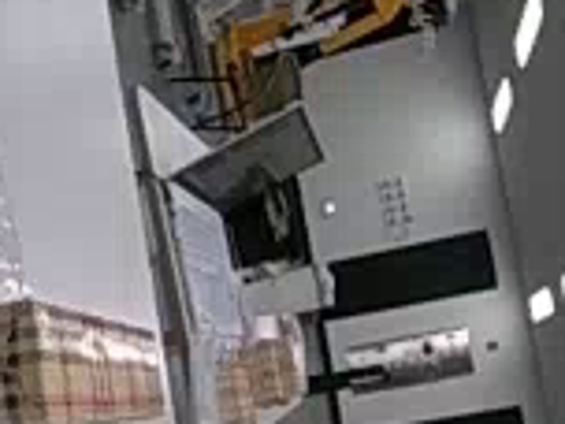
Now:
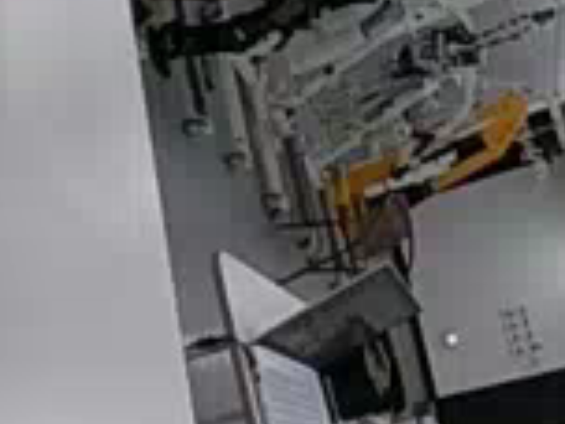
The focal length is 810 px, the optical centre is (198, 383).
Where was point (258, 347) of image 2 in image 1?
[173, 184]
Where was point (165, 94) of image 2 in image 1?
out of view
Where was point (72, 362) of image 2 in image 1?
[48, 154]
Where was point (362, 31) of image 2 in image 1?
out of view
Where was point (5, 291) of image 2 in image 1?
out of view
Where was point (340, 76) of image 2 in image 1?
out of view
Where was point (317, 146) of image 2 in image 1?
out of view
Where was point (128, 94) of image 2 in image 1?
out of view
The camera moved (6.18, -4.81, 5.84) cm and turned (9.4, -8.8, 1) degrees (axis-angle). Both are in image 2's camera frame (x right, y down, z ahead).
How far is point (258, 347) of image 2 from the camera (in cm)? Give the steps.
In image 1: (173, 184)
Lens distortion: small
With the camera's turn undone = (173, 184) rotated by (-9.4, 8.8, -1) degrees = (295, 319)
Parallax in x = 295 − 258 = 37 px
Pixels from centre = 295 − 198 = 97 px
Depth = (focal length × move right − pixels from centre × move ahead) / parallax = (810 × 6.18 − 97 × 5.84) / 37 = (5005.8 − 566.48) / 37 = 4439.32 / 37 = 120.0 cm
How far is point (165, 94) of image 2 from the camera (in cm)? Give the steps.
In image 1: out of view, so can't triangulate
Depth by eye ≈ 347.2 cm
